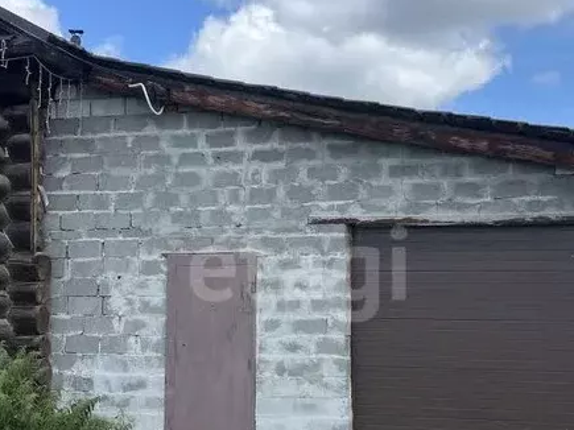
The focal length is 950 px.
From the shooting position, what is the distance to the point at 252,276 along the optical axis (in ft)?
29.8

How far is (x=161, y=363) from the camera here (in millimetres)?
9287

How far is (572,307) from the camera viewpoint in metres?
8.24

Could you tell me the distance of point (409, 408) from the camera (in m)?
8.58

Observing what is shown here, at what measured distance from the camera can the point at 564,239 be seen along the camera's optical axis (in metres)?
8.32

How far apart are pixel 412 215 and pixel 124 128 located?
10.2 feet

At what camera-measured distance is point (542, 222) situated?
8319 millimetres

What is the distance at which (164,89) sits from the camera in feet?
30.9

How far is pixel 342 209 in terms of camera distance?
8843 millimetres

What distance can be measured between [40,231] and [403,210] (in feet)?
12.5

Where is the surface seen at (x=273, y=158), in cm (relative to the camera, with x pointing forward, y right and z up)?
(912, -12, 53)

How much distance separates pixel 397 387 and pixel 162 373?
2.33 m

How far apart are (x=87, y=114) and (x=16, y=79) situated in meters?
0.81

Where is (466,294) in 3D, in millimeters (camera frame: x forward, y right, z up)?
(8544, 1627, -727)

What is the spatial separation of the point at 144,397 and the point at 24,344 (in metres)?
1.36

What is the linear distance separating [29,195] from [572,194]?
5.34 meters

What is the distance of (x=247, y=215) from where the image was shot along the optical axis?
918 cm

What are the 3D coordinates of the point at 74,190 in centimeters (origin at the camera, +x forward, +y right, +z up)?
(985, -219, 24)
